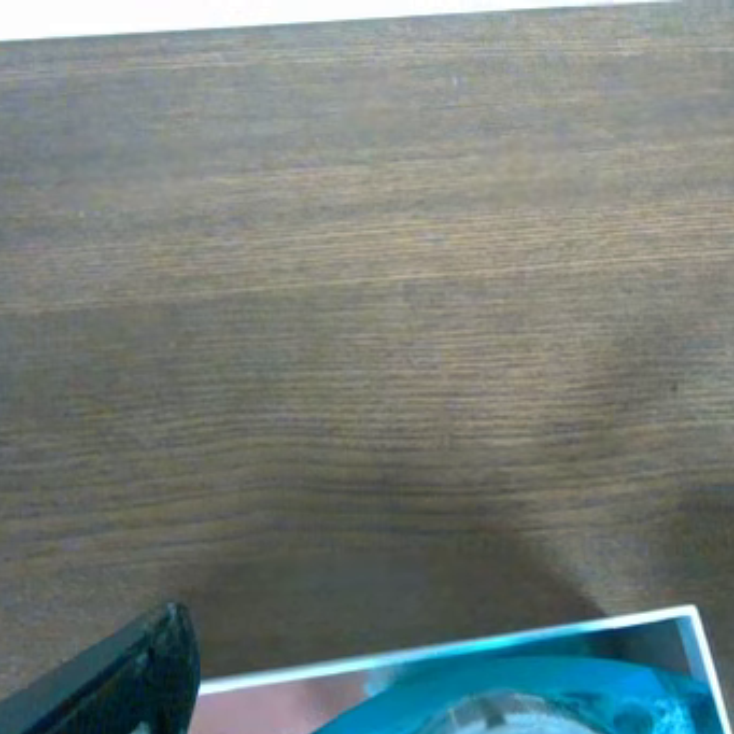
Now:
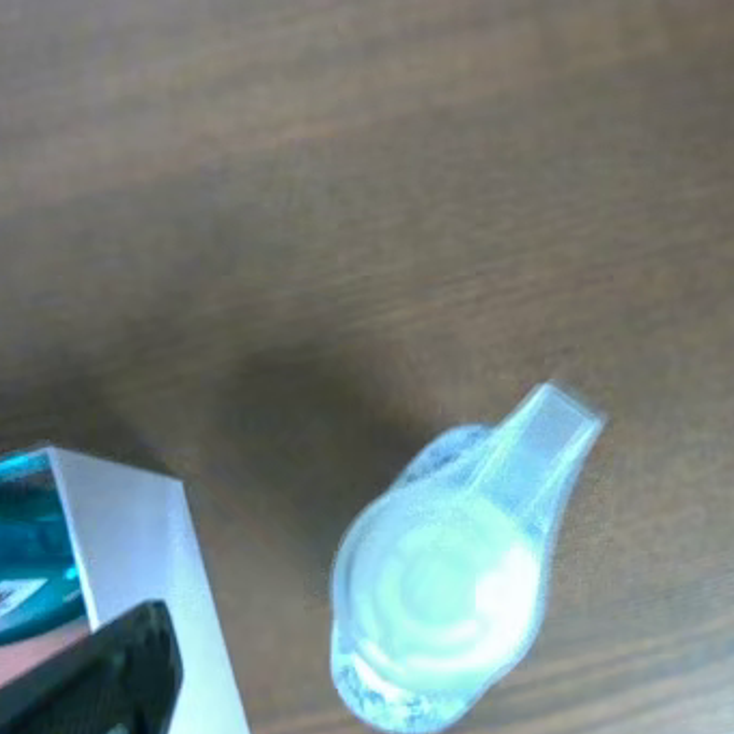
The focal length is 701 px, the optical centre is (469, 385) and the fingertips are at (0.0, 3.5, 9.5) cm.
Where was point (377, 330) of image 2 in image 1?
out of view
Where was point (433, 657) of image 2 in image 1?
out of view
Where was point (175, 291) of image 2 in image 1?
[611, 398]
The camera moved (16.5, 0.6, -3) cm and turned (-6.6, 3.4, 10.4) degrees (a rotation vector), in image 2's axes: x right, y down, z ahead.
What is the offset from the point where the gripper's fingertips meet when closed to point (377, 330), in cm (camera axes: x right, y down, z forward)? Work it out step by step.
Match in image 1: out of view, so can't triangulate
Depth: about 29.9 cm
Right of the camera = (x - centre x) * depth / focal length = (377 - 469) * 29.9 / 701 = -3.9 cm
Down from the camera = (y - centre y) * depth / focal length = (330 - 385) * 29.9 / 701 = -2.3 cm
Offset = (right, down, depth) - fingertips = (-3.9, -2.3, 29.9) - (0.0, 3.5, 9.5) = (-3.9, -5.8, 20.4) cm
Would the fingertips close on that exact spot? no
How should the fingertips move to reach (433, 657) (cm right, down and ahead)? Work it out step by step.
Match in image 1: out of view, so can't triangulate
Depth: about 11.3 cm
Right of the camera = (x - centre x) * depth / focal length = (433 - 469) * 11.3 / 701 = -0.6 cm
Down from the camera = (y - centre y) * depth / focal length = (657 - 385) * 11.3 / 701 = 4.4 cm
Offset = (right, down, depth) - fingertips = (-0.6, 4.4, 11.3) - (0.0, 3.5, 9.5) = (-0.6, 0.9, 1.8) cm
Would the fingertips close on that exact spot? maybe
